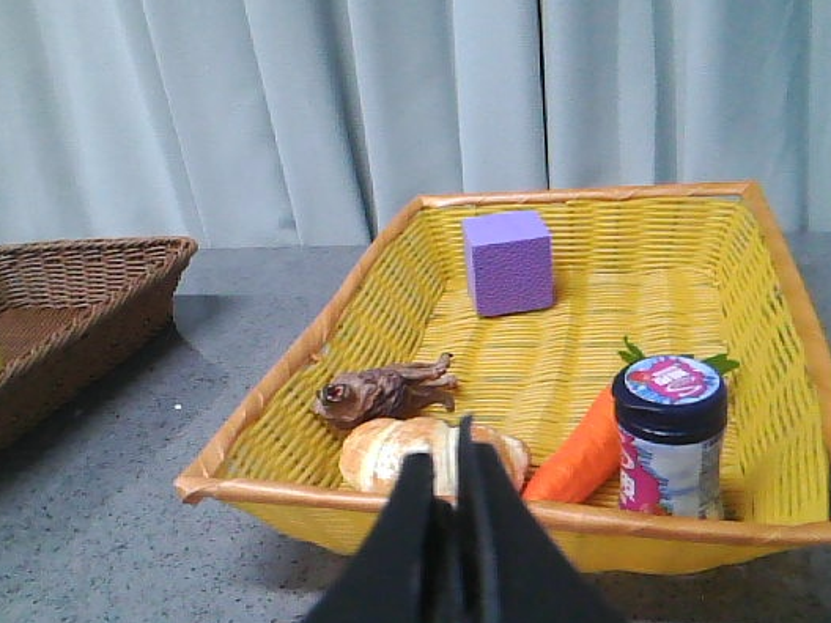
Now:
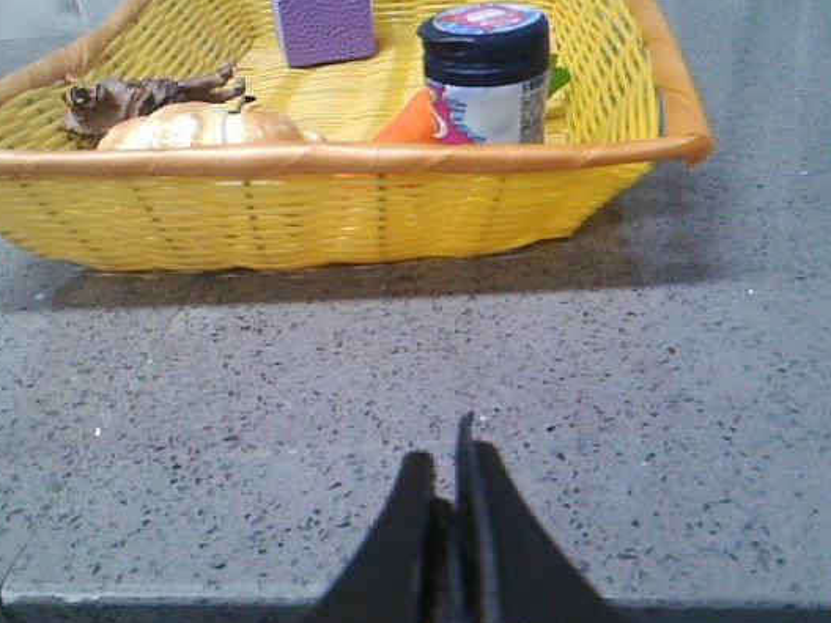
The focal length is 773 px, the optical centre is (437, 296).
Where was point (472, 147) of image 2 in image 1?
[664, 520]
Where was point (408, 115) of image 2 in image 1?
[595, 424]
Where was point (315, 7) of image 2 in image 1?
[504, 271]
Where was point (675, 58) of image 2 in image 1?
out of view
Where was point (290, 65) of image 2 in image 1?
[479, 315]
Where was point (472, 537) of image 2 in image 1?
on the gripper
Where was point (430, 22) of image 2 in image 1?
[623, 375]
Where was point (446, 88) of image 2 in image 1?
[635, 439]
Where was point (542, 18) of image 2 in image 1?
[721, 387]
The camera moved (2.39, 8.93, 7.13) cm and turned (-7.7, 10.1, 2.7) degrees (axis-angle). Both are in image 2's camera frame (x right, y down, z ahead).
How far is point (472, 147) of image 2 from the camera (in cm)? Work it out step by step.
In image 1: (664, 520)
Lens distortion: small
Corrected for the turn = (664, 520) rotated by (7.7, -10.1, -2.7) degrees = (525, 398)
Shift in y = 398 - 147 = 251 px
Pixels from centre = 398 - 296 = 102 px
Depth = (focal length × move down - pixels from centre × move ahead) / shift = (773 × 8.93 - 102 × 7.13) / 251 = (6902.89 - 727.26) / 251 = 6175.63 / 251 = 24.6 cm
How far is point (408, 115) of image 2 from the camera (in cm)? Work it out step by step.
In image 1: (595, 424)
Lens distortion: small
Corrected for the turn = (595, 424) rotated by (7.7, -10.1, -2.7) degrees = (459, 313)
Shift in y = 313 - 115 = 198 px
Pixels from centre = 313 - 296 = 17 px
Depth = (focal length × move down - pixels from centre × move ahead) / shift = (773 × 8.93 - 17 × 7.13) / 198 = (6902.89 - 121.21) / 198 = 6781.68 / 198 = 34.3 cm
